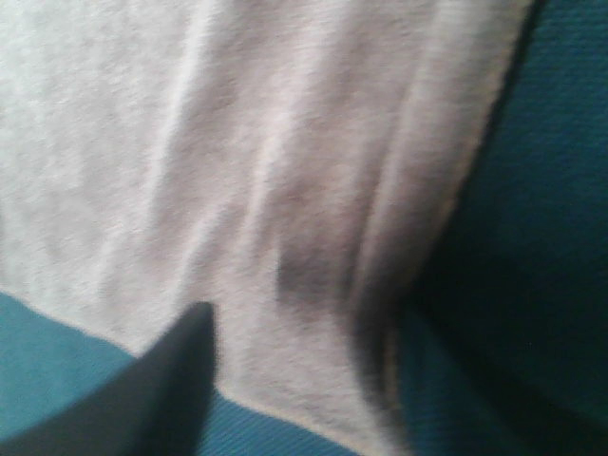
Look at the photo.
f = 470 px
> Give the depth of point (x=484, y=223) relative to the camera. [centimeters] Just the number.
11
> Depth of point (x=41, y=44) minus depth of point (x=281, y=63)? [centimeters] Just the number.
5
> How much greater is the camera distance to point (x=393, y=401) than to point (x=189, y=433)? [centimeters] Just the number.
4
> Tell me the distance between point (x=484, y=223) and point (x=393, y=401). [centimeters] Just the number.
6
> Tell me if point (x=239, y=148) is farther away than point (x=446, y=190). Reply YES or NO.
YES
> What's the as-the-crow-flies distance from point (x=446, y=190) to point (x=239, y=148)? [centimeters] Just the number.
6
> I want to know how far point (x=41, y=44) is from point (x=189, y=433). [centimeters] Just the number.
15
